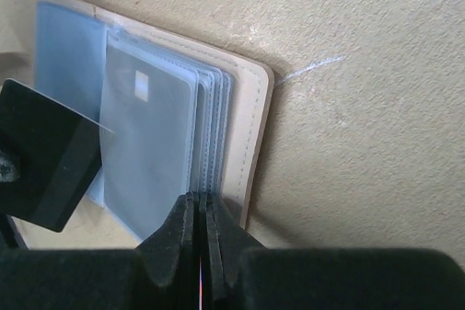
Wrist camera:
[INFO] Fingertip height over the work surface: 17 millimetres
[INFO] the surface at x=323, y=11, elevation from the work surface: 0 millimetres
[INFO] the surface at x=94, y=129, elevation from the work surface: 16 millimetres
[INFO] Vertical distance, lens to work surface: 114 millimetres
